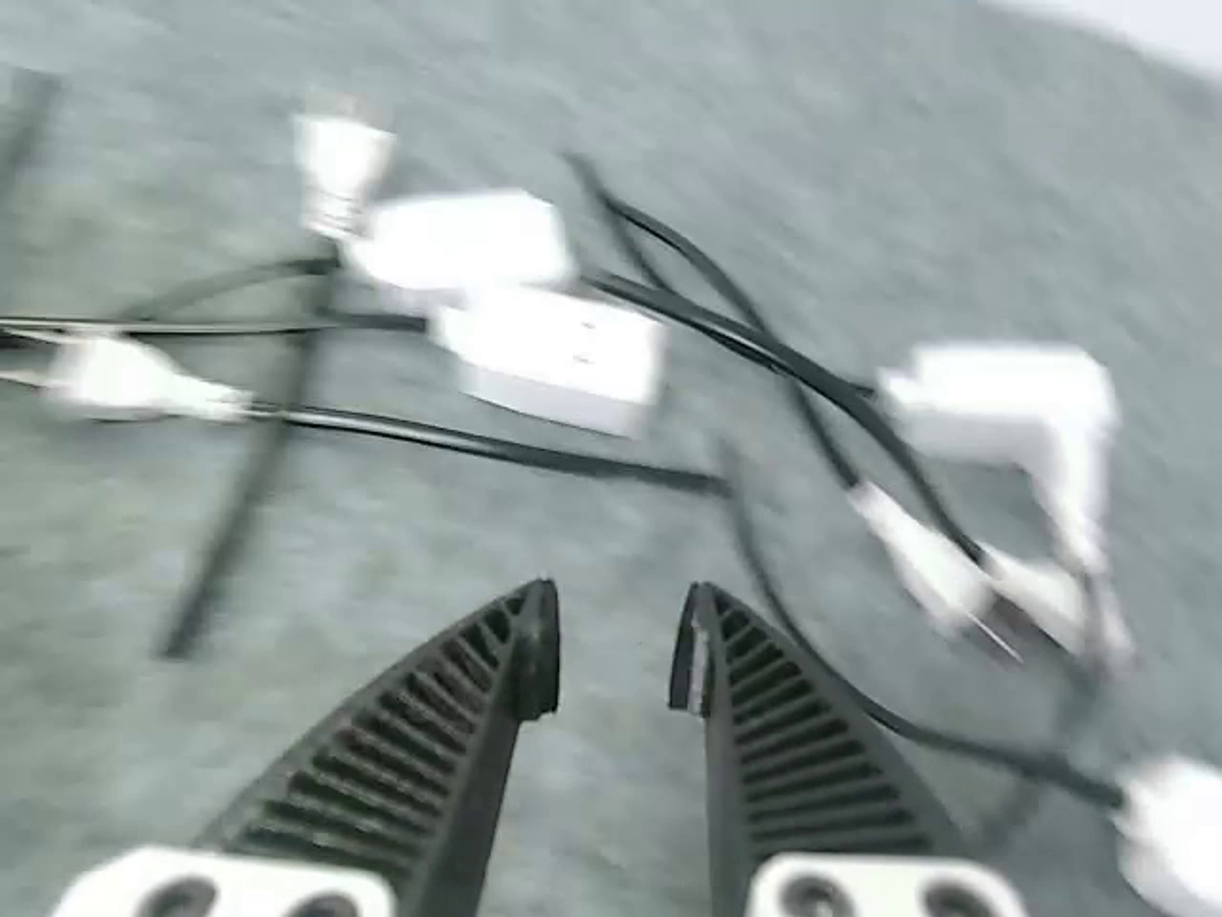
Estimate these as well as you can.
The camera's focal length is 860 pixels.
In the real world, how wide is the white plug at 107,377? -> 0.8 inches
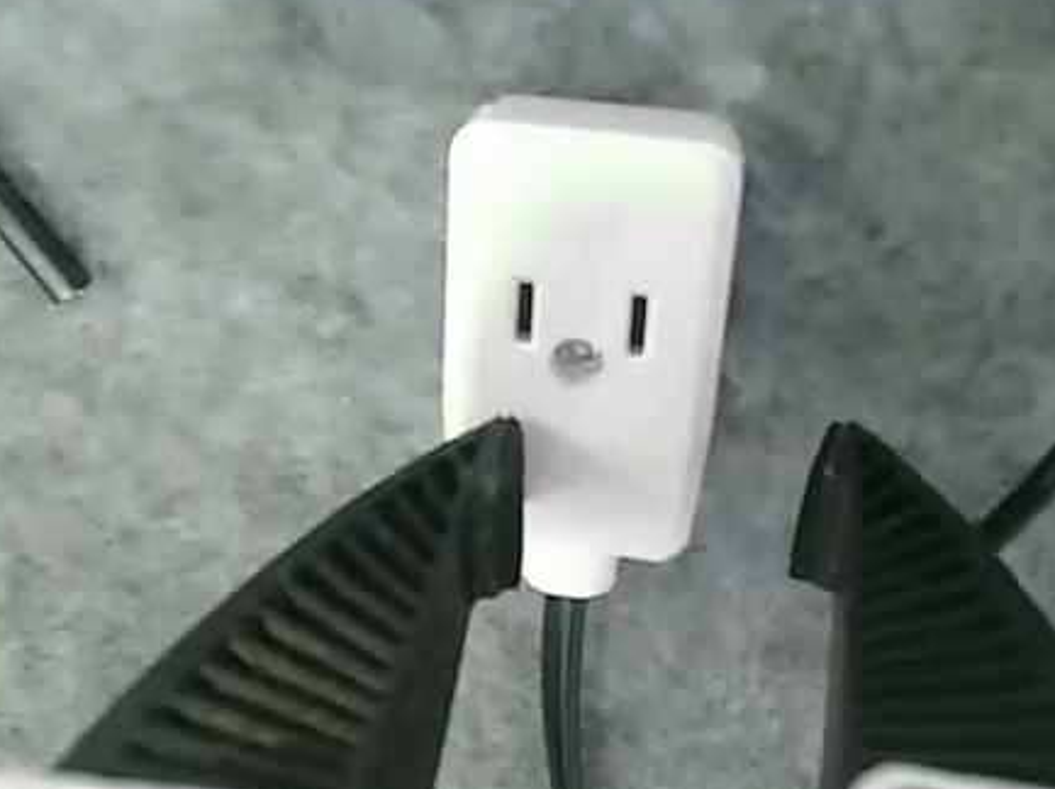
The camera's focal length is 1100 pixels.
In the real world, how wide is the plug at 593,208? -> 1.2 inches
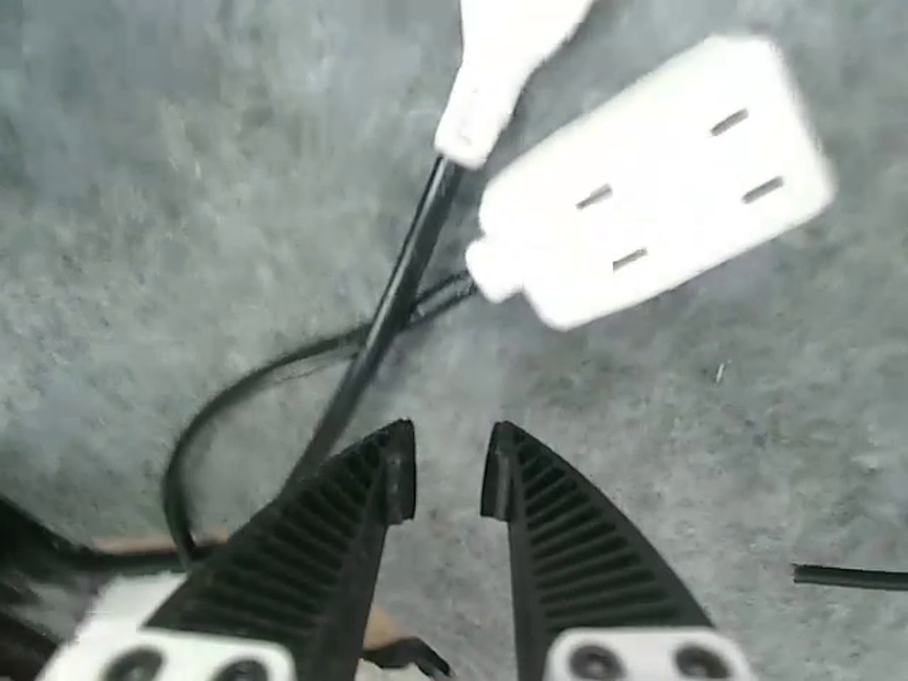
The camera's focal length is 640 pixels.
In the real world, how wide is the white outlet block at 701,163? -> 1.2 inches
